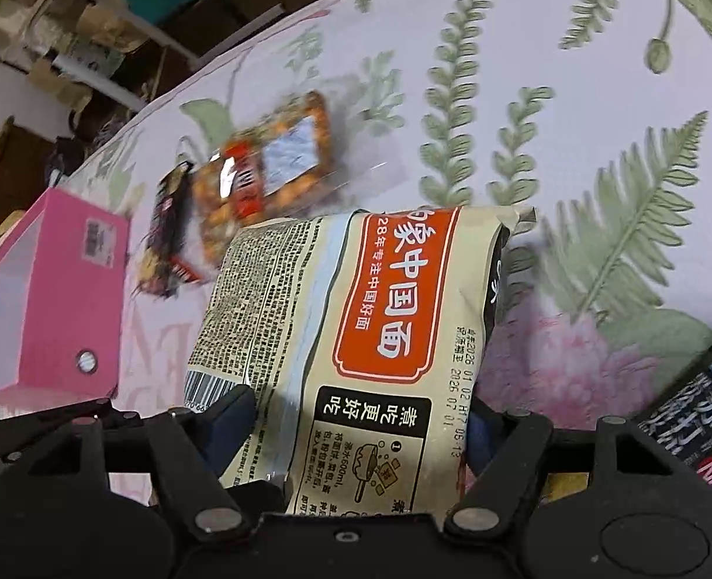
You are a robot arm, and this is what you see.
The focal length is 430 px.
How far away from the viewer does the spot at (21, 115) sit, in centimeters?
135.0 cm.
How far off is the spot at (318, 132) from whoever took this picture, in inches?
10.1 in.
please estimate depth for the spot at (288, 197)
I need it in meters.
0.266 m.
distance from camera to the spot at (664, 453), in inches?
2.8 in.
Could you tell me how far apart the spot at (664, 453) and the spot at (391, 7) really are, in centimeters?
34.3 cm.
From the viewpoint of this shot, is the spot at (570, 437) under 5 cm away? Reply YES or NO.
NO.
